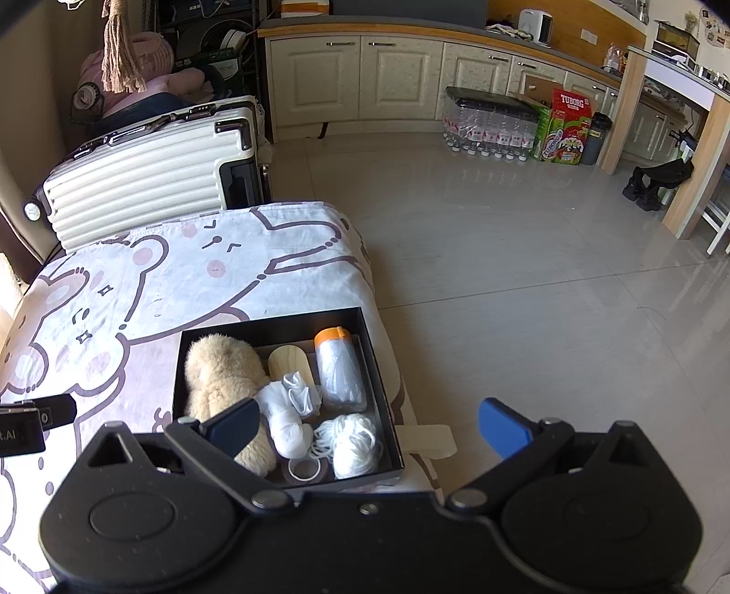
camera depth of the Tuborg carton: 1201 millimeters
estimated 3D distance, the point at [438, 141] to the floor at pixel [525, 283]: 893 millimeters
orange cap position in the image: [332, 334]
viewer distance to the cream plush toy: 292 millimeters
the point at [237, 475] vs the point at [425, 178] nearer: the point at [237, 475]
